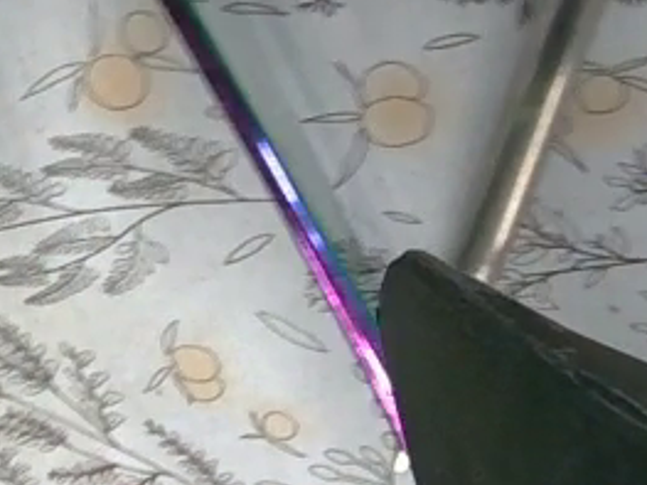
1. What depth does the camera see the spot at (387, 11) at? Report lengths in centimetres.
16.8 centimetres
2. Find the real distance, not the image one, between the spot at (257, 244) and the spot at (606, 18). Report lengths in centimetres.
6.9 centimetres
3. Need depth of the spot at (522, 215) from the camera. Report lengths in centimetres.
18.3 centimetres
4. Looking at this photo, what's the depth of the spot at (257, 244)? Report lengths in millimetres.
195 millimetres
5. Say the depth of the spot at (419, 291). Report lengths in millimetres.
140 millimetres
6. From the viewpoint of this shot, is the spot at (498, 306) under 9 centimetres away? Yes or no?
no
